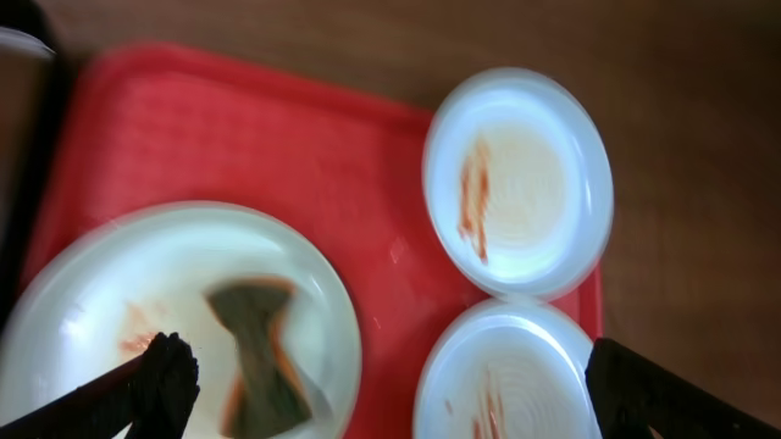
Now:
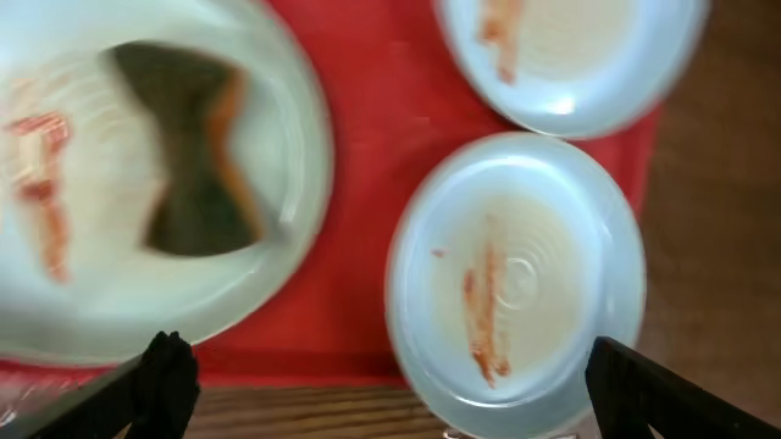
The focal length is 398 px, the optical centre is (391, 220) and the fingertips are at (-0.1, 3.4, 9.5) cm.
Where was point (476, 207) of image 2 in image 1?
[474, 365]
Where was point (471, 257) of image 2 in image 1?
[476, 408]
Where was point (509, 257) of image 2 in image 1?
[506, 403]
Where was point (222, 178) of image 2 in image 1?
[285, 373]
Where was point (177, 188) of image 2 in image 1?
[255, 388]
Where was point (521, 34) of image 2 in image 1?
[486, 223]
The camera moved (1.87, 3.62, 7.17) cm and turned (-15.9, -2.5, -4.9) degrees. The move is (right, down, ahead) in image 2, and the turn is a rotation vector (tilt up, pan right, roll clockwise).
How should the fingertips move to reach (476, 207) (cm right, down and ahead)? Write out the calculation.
Match in image 1: (474, 365)
Lens distortion: small
Without the rotation = (474, 365) rotated by (15.9, 2.5, 4.9) degrees = (479, 256)
Shift in y = 256 − 207 = 49 px
Pixels from centre = 256 − 220 = 36 px
Depth = (focal length × move down − pixels from centre × move ahead) ÷ shift = (398 × 3.62 − 36 × 7.17) ÷ 49 = (1440.76 − 258.12) ÷ 49 = 1182.64 ÷ 49 = 24.1 cm
Right of the camera = (x − centre x) × depth ÷ focal length = (476 − 391) × 24.1 ÷ 398 = 5.1 cm
Down from the camera = (y − centre y) × depth ÷ focal length = (207 − 220) × 24.1 ÷ 398 = -0.8 cm
From the fingertips = (right, down, depth) − fingertips = (5.1, -0.8, 24.1) − (-0.1, 3.4, 9.5) = (5.2, -4.2, 14.6) cm
Would the fingertips close on that exact spot? no
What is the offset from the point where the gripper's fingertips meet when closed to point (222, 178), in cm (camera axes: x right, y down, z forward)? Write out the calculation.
Match in image 1: (285, 373)
Lens distortion: small
Without the rotation = (285, 373) rotated by (15.9, 2.5, 4.9) degrees = (302, 247)
Shift in x = 302 − 222 = 80 px
Pixels from centre = 302 − 391 = -89 px
Depth = (focal length × move right − pixels from centre × move ahead) ÷ shift = (398 × 1.87 − (-89) × 7.17) ÷ 80 = (744.26 − (-638.13)) ÷ 80 = 1382.39 ÷ 80 = 17.3 cm
Right of the camera = (x − centre x) × depth ÷ focal length = (222 − 391) × 17.3 ÷ 398 = -7.3 cm
Down from the camera = (y − centre y) × depth ÷ focal length = (178 − 220) × 17.3 ÷ 398 = -1.8 cm
From the fingertips = (right, down, depth) − fingertips = (-7.3, -1.8, 17.3) − (-0.1, 3.4, 9.5) = (-7.2, -5.2, 7.8) cm
Would the fingertips close on that exact spot? no
